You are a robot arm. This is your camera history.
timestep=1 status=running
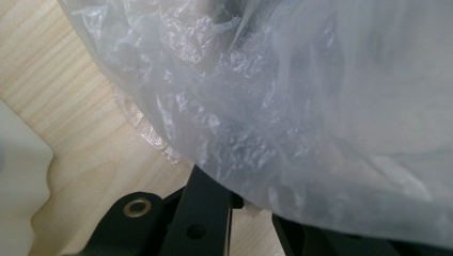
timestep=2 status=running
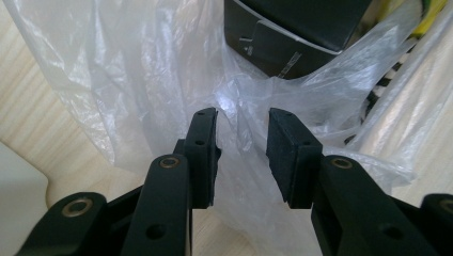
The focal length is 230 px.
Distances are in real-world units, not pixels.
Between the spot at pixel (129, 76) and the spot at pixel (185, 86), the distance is 33 mm.
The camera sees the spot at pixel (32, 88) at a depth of 139 mm.
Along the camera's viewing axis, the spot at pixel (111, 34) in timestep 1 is 122 mm out.
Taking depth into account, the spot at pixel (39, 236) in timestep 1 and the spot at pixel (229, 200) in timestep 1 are 115 mm apart.
